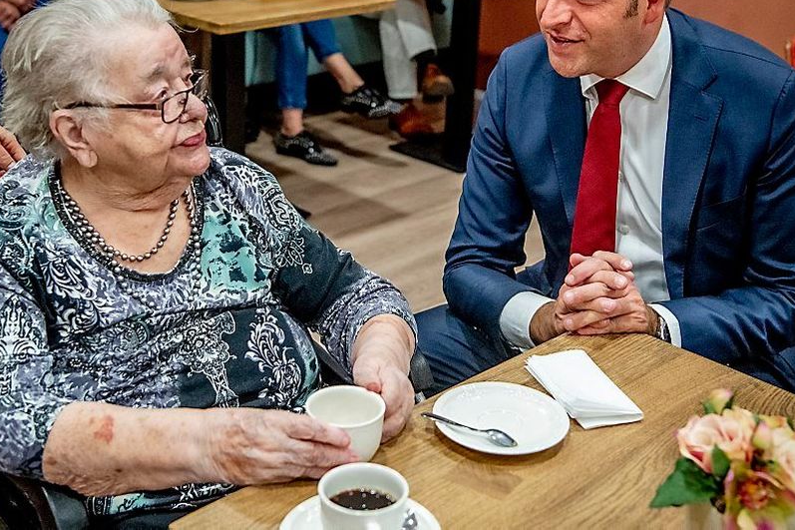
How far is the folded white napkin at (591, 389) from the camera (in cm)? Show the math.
Opposite edges: (526, 361), (643, 417)
True span ≈ 17.5 cm
Span in the image = √((643 − 526)² + (417 − 361)²) = 130 px
Focal length ≈ 1080 px
Distance = focal length × true span / span in the image = 1080 × 17.5 / 130 = 145.4 cm
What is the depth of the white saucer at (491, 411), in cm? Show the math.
Opposite edges: (431, 411), (570, 419)
True span ≈ 18.3 cm
Span in the image = √((570 − 431)² + (419 − 411)²) = 139 px
Distance = focal length × true span / span in the image = 1080 × 18.3 / 139 = 142.2 cm
